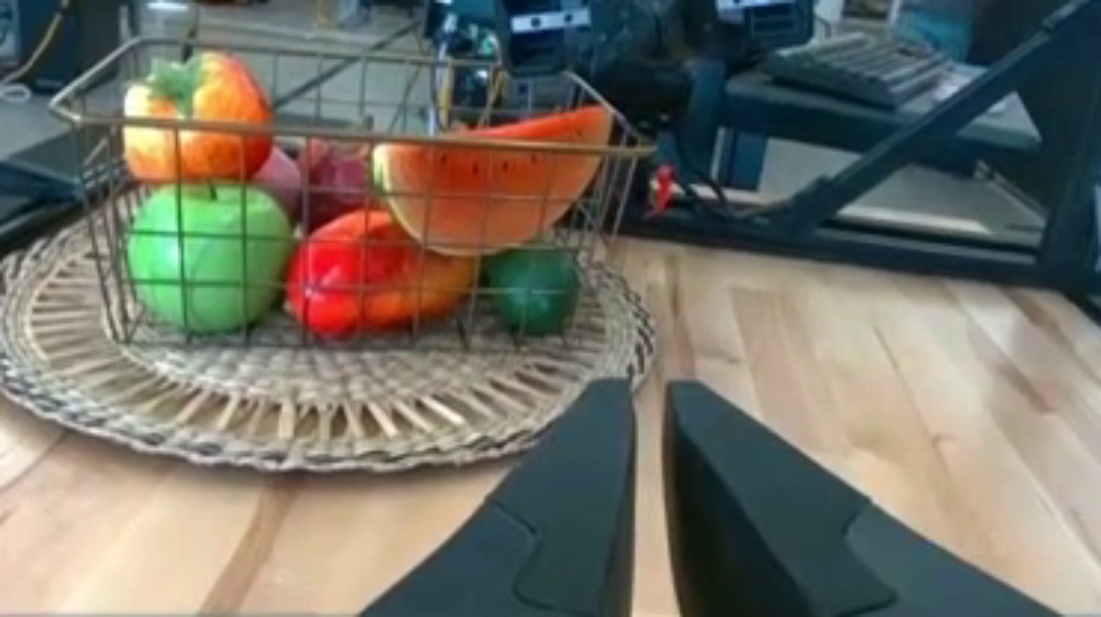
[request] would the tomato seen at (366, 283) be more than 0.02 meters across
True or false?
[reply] true
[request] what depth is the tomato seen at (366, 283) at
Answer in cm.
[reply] 39.8 centimeters
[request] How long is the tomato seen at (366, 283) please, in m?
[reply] 0.079 meters
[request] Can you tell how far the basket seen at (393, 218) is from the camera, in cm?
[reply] 41.1 centimeters
